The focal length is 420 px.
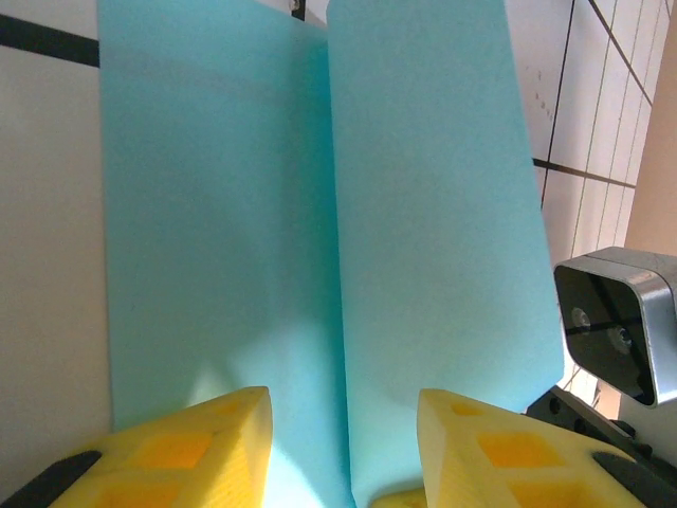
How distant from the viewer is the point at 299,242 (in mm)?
104

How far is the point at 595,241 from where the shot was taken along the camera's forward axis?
1.285ft

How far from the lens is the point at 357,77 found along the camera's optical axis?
0.290 feet

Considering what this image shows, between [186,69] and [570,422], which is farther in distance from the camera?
[570,422]

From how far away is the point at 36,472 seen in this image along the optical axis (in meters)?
0.068

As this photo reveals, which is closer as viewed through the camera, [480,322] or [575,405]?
[480,322]

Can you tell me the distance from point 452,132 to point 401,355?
53 mm

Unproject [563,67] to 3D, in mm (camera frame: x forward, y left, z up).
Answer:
(233, -127, 106)

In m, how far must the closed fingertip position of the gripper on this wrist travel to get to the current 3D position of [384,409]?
0.015

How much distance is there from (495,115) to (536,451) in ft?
0.239

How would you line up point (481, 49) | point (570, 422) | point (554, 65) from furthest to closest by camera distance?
point (554, 65) → point (570, 422) → point (481, 49)

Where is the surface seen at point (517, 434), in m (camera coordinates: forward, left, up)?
(0.071, -0.031, -0.030)

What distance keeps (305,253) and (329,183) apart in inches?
0.76

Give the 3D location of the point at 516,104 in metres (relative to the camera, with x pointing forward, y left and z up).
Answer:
(0.101, -0.044, 0.037)

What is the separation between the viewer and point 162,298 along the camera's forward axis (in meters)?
0.080

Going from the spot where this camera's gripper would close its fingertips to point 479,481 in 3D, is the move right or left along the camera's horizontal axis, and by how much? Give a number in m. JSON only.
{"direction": "right", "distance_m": 0.019}

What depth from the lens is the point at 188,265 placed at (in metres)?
0.083

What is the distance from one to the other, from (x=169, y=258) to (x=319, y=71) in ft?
0.184

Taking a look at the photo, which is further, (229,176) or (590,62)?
(590,62)

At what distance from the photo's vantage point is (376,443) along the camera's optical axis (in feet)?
0.362

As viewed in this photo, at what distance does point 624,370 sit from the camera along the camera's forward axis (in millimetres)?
135

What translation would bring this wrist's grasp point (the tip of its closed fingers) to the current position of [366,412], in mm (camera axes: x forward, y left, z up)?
(11, -6, -5)

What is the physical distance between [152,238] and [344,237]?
0.132ft

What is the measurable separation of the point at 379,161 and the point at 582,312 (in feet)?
0.343

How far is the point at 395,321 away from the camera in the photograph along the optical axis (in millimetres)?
98

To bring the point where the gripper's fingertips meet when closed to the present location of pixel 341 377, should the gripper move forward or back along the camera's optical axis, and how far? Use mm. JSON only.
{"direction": "forward", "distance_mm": 33}

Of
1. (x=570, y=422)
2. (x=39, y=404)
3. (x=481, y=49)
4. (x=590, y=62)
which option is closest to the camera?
(x=39, y=404)
